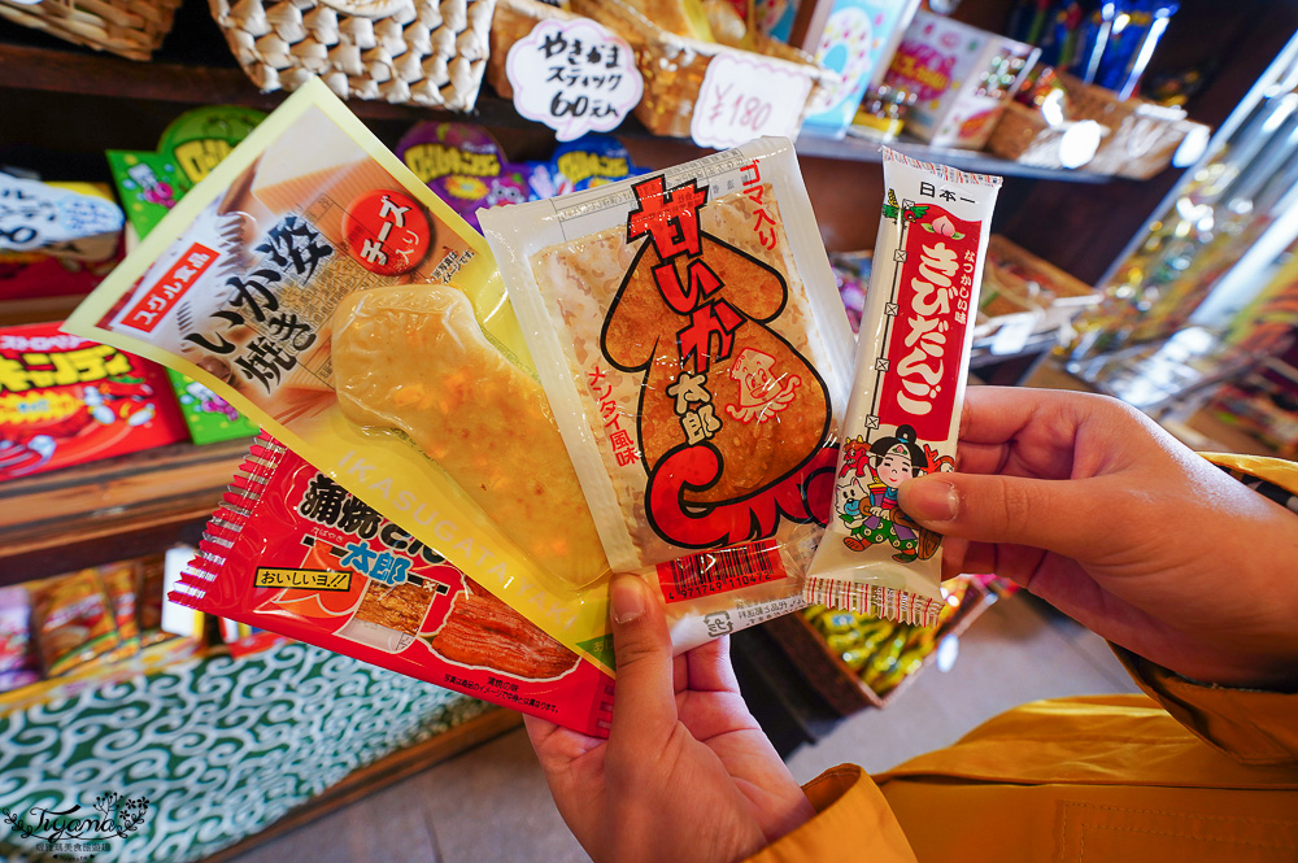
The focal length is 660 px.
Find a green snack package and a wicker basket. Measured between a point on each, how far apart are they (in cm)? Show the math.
Green snack package: at (208, 412), depth ~ 45.7 cm
Wicker basket: at (1128, 130), depth ~ 71.1 cm
Offset across the image ~ 88.3 cm
Depth offset = 71.1 - 45.7 = 25.4 cm
Straight-line distance = sqrt(offset across the image**2 + depth offset**2) = sqrt(88.3**2 + 25.4**2) = 91.9 cm
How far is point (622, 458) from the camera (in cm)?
39.8
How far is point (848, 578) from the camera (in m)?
0.40
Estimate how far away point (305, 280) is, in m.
0.37
